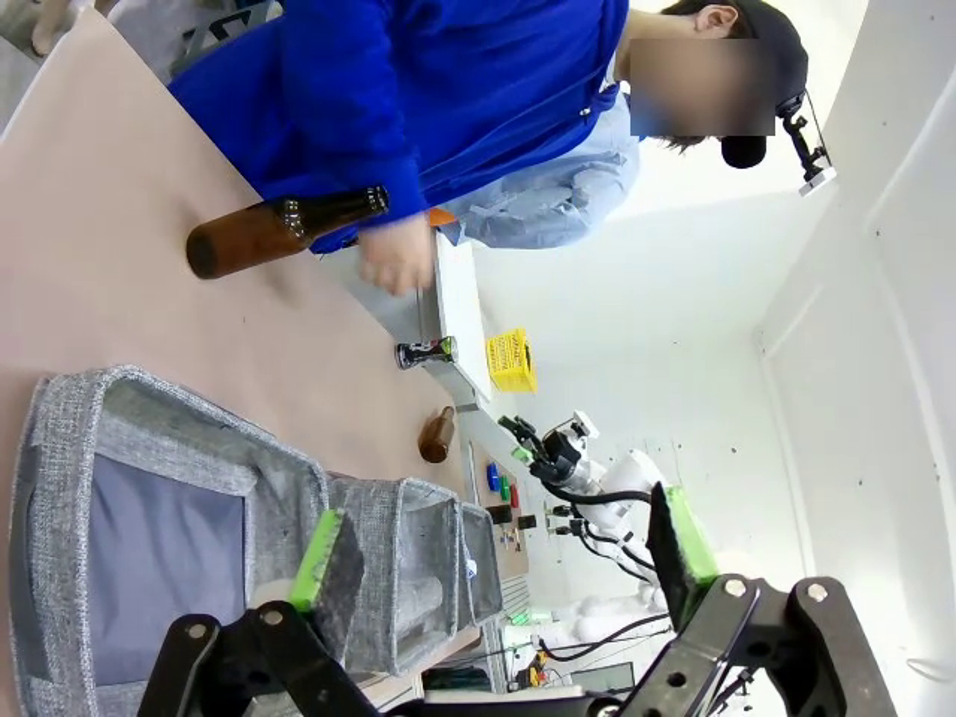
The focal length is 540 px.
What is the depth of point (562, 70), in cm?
58.2
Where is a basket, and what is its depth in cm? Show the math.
Pixel: (510, 351)
Edges: (504, 333), (516, 392)
Apparent size = sqrt((516 - 504)^2 + (392 - 333)^2) = 60 px
Real size ≈ 28.2 cm
Distance from the camera = focal length * real size / apparent size = 540 * 28.2 / 60 = 253.8 cm
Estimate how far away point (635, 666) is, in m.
2.44
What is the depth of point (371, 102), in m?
0.48
